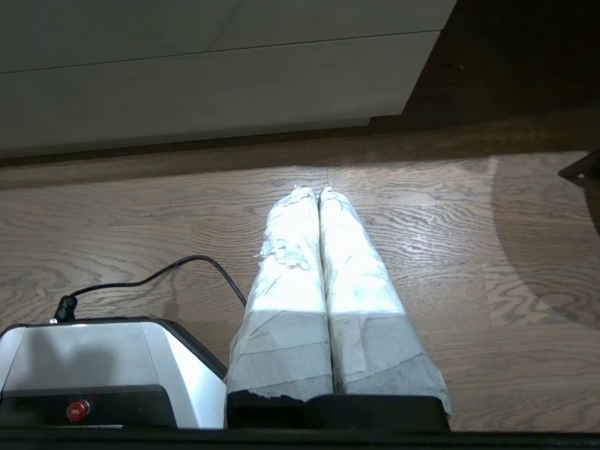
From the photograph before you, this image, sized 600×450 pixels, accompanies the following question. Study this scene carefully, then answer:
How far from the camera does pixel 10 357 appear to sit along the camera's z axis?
57.3 cm

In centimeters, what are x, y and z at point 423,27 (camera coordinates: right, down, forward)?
(17.5, -28.0, 58.0)

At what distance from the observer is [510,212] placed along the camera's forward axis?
0.865 metres

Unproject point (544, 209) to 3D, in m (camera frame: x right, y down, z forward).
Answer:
(0.514, -0.032, 0.866)

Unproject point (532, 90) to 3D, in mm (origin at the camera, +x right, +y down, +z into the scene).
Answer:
(523, -301, 925)

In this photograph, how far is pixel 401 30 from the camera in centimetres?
57.3

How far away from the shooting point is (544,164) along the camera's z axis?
88.8 cm

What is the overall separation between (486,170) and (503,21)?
379 mm

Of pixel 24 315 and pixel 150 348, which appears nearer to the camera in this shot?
pixel 150 348

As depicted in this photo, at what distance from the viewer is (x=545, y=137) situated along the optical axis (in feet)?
2.956

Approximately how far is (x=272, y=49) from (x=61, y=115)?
0.416m

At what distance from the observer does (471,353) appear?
80.8 cm

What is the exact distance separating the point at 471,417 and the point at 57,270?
0.901m

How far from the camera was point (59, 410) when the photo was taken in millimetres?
555

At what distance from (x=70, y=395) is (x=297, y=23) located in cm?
61.4

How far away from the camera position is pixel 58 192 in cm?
88.8

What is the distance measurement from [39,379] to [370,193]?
68.2cm

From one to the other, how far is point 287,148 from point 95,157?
441mm

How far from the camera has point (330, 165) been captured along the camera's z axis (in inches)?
35.09

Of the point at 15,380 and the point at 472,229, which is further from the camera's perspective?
the point at 472,229

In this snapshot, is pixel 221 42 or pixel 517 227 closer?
pixel 221 42
